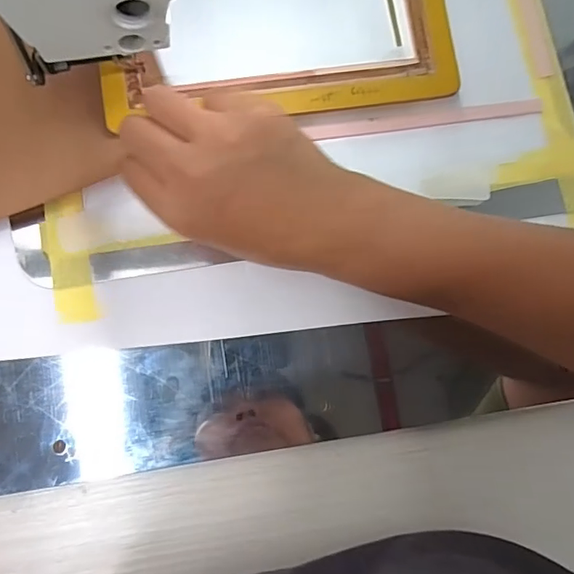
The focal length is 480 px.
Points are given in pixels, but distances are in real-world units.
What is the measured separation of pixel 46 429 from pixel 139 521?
0.080 metres

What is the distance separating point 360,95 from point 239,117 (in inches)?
4.97

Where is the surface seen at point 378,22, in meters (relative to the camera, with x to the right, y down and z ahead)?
(0.064, -0.190, 0.347)

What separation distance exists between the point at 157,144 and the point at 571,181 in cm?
27.8

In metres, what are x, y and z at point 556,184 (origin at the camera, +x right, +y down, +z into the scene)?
(0.179, -0.070, 0.338)

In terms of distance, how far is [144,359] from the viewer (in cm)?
29.4

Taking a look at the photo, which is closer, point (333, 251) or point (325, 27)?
point (333, 251)

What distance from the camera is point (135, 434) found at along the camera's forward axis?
28.5 centimetres

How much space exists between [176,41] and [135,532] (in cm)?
33.7

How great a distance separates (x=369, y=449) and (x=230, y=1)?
0.336 metres

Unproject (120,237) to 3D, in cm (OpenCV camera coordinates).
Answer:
(-10.7, -3.2, 29.8)

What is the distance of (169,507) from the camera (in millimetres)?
294

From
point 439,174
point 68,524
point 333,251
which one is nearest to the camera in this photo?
point 333,251

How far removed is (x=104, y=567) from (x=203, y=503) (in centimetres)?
7.1

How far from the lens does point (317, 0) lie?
0.355m

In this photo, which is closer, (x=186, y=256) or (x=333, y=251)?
(x=333, y=251)

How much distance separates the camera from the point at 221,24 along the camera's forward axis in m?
0.355

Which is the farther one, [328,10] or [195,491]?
[328,10]

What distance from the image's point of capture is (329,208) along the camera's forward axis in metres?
0.234

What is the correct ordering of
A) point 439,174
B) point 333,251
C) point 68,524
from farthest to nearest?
point 439,174 > point 68,524 > point 333,251

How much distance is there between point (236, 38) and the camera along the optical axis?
0.356 meters

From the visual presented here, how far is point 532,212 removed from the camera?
0.336 m

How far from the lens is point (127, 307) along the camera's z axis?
0.296m
